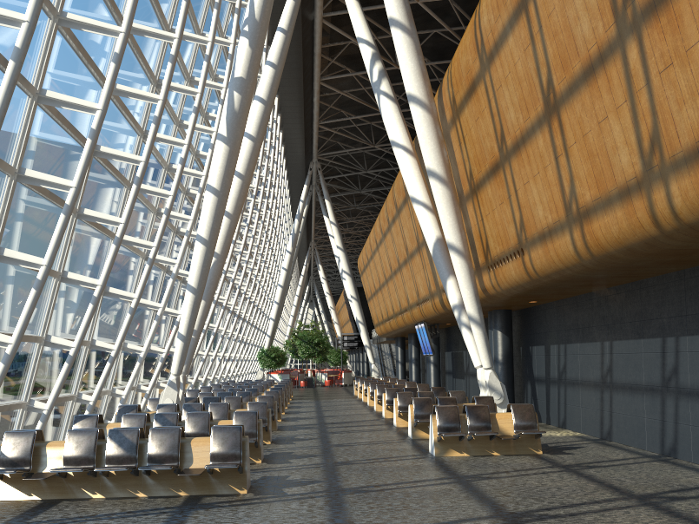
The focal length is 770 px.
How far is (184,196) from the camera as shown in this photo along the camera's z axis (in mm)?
21365

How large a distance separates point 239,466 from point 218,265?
10.3 metres

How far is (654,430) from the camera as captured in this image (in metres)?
13.1

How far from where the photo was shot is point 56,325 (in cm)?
1343

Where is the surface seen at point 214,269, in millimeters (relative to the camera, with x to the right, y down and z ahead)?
(-3412, 193, 19294)

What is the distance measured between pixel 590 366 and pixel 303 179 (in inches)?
1500

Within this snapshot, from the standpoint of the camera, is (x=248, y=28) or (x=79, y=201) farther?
(x=248, y=28)

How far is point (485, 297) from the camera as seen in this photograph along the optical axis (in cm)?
1847

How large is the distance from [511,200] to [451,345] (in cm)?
1820

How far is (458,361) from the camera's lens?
30.4 m

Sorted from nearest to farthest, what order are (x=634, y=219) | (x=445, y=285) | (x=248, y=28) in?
(x=634, y=219), (x=248, y=28), (x=445, y=285)

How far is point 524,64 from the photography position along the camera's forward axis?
12.0m

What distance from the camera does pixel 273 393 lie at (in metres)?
21.9

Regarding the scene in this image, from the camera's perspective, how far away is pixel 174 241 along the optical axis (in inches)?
853

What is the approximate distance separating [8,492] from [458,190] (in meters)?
11.8

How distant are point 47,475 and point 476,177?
34.1 ft

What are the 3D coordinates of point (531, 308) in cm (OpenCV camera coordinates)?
(485, 124, 2035)

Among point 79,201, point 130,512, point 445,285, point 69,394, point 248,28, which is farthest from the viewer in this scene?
point 445,285

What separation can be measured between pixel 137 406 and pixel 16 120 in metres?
7.45

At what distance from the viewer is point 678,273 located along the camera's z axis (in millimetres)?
12311

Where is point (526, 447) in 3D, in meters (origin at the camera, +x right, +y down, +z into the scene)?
(3.11, 3.26, 13.27)

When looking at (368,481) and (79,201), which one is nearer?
(368,481)

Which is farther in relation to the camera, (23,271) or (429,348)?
(429,348)
